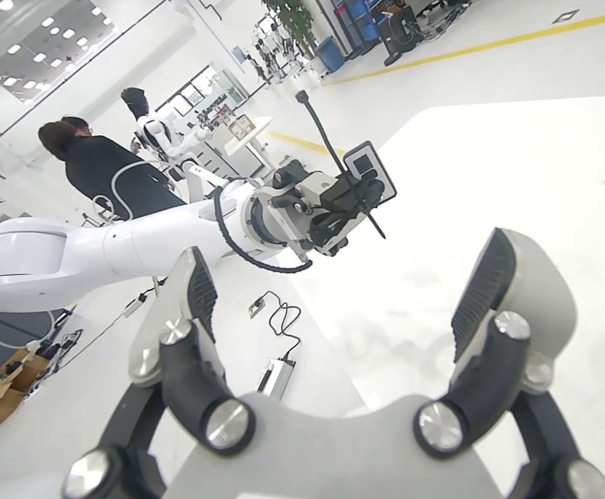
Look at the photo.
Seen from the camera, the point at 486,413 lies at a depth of 61 millimeters.
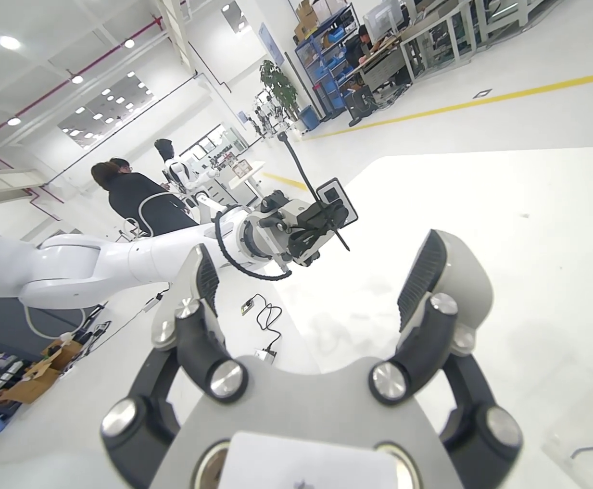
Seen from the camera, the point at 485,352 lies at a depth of 251 millimeters.
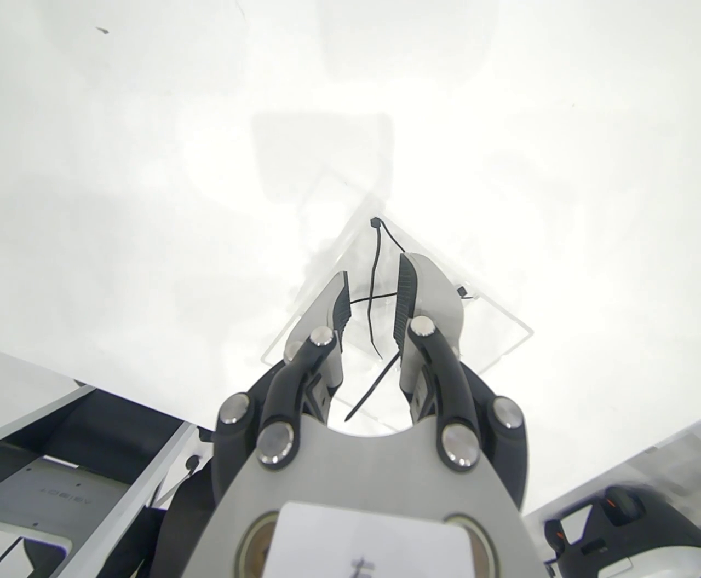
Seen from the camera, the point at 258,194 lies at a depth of 129 millimeters.
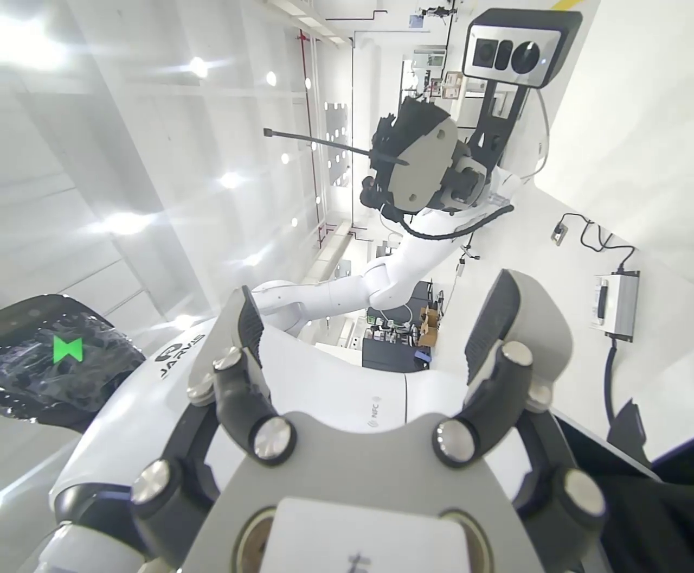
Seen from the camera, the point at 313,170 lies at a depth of 7128 millimeters.
